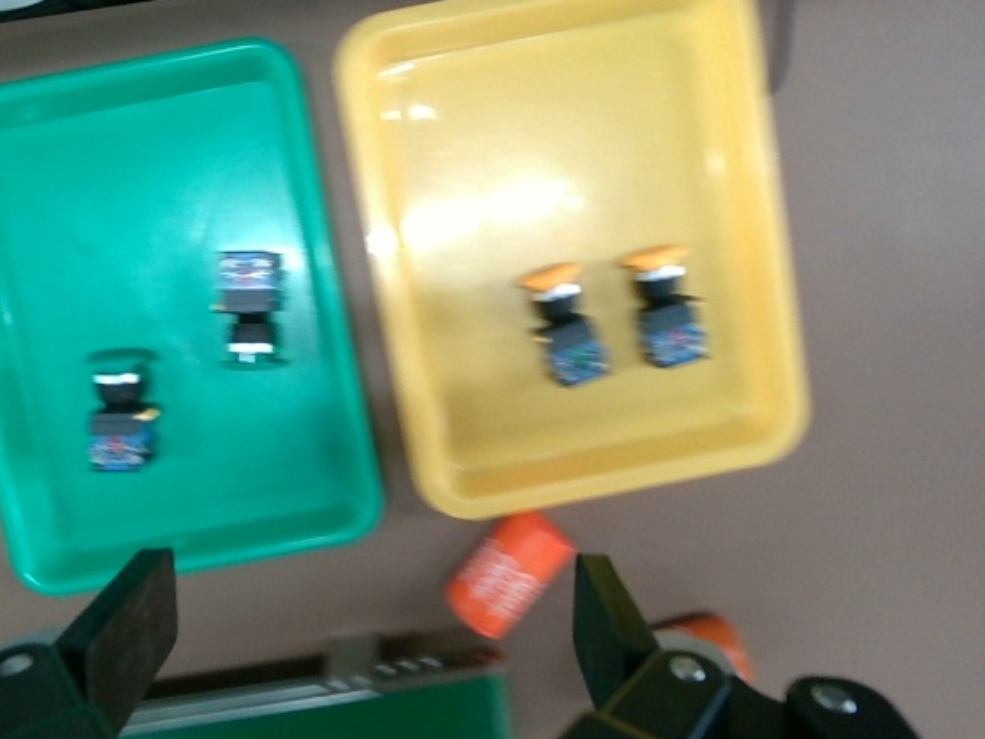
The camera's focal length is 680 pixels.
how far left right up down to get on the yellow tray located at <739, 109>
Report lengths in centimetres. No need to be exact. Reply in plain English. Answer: Aiming the tool tip at the yellow tray located at <739, 109> without moving forward requires 22 cm to the right and 17 cm up.
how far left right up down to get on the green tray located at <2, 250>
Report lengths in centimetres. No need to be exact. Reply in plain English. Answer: Aiming the tool tip at the green tray located at <2, 250> without moving forward requires 28 cm to the left and 7 cm up.
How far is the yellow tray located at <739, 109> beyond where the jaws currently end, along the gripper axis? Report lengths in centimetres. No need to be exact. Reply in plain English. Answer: To be level with the yellow tray located at <739, 109>, the gripper must still advance 30 cm.
